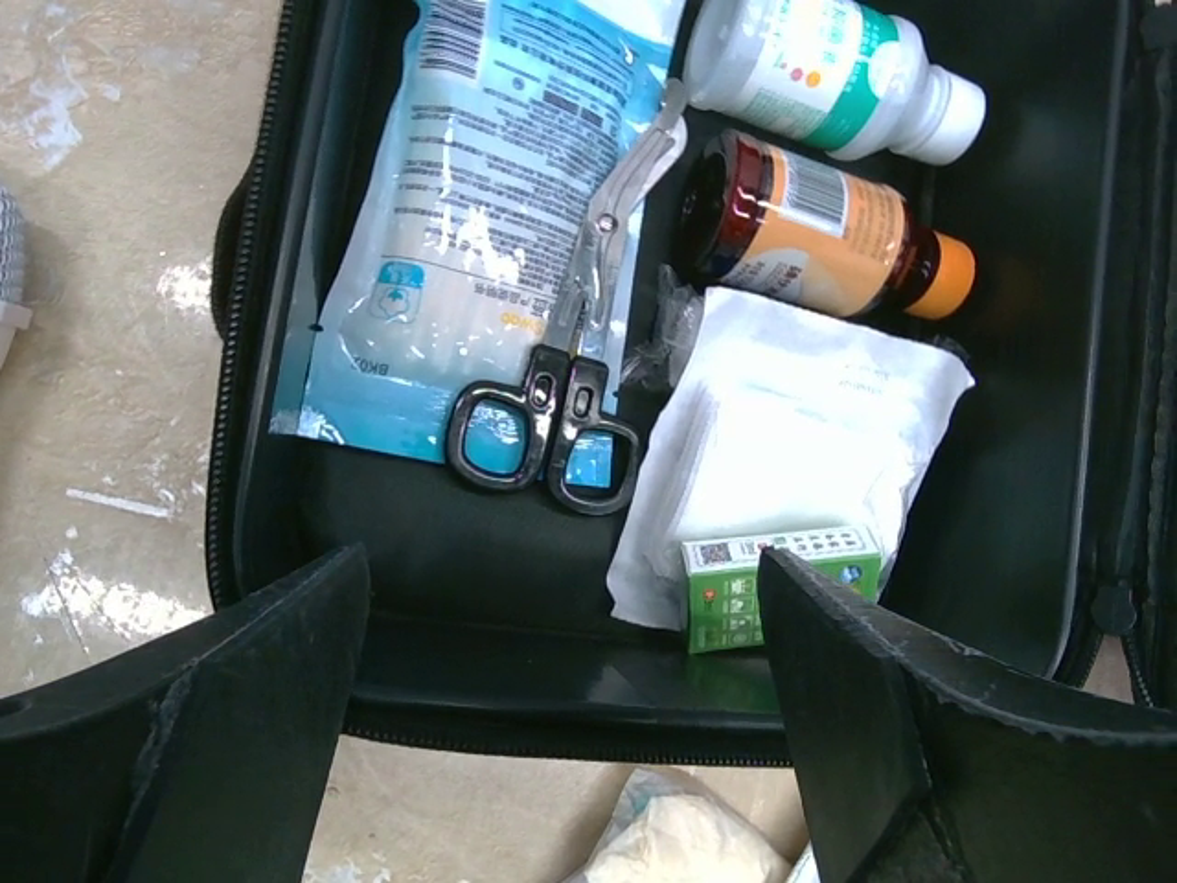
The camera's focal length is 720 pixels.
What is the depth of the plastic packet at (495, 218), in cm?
20.7
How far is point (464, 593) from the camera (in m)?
0.218
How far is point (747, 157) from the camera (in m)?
0.227
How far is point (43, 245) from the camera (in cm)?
19.5
